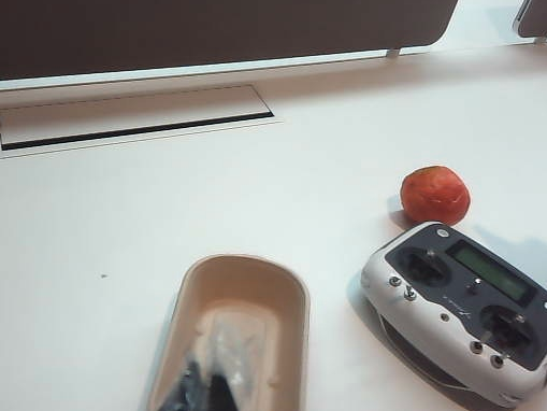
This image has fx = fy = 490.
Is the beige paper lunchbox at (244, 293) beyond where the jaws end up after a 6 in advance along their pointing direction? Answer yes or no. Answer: Yes.
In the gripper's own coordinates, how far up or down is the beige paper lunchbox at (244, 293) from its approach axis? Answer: Down by 9.3 in.
